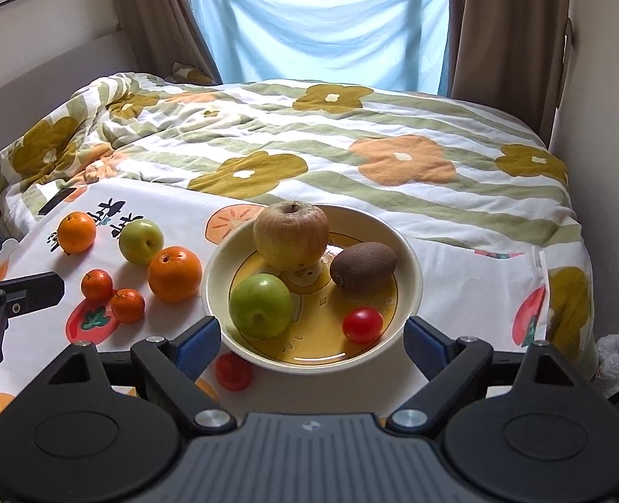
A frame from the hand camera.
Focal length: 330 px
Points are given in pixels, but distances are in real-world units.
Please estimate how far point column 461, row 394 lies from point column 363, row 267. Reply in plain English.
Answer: Best guess: 22.6 centimetres.
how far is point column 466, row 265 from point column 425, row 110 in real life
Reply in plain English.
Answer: roughly 86.9 centimetres
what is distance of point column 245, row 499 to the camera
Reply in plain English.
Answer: Its depth is about 3.9 centimetres.
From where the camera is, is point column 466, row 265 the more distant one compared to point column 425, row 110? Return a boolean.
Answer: false
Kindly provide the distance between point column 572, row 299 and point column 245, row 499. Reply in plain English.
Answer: Close to 63.2 centimetres.
